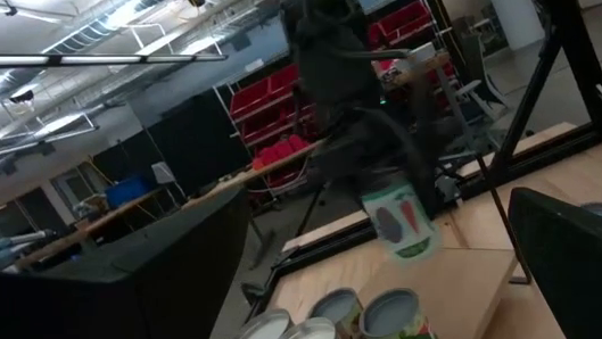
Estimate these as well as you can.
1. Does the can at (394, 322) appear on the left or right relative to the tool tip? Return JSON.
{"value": "right"}
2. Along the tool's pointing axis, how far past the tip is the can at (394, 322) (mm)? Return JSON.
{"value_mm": 183}
